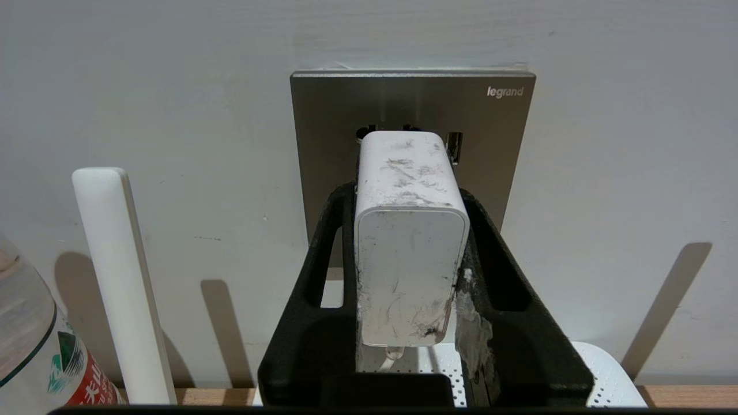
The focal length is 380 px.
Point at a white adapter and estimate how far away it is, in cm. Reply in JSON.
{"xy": [410, 259], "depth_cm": 10.4}
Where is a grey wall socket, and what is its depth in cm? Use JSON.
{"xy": [334, 126], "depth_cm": 13.5}
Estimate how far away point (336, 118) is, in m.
0.13
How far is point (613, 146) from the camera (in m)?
0.15
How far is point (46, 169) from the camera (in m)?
0.16
